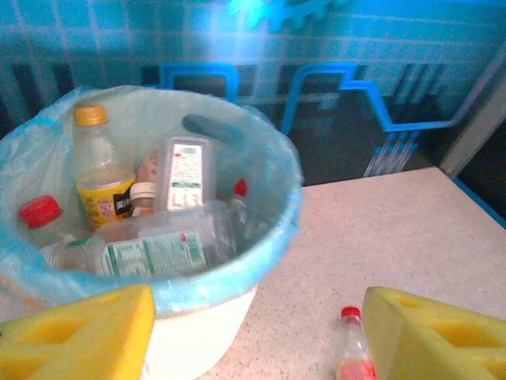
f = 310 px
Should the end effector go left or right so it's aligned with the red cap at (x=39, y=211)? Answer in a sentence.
From the hand's current position, the red cap at (x=39, y=211) is to the left.

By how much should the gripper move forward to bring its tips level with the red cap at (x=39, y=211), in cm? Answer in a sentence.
The forward offset of the red cap at (x=39, y=211) from the gripper's fingertips along the gripper's pointing direction is 16.0 centimetres.

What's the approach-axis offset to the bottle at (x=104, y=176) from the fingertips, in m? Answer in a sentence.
The approach-axis offset between the TCP and the bottle at (x=104, y=176) is 0.233 metres.

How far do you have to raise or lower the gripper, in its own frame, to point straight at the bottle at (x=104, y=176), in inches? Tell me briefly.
Go 2.6 inches down.

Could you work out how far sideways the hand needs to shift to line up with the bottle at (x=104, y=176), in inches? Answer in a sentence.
The lateral shift required before the jaws line up with the bottle at (x=104, y=176) is 6.6 inches left.

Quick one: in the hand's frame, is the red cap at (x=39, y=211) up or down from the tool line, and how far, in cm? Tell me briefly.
The gripper should go 6.7 centimetres down.

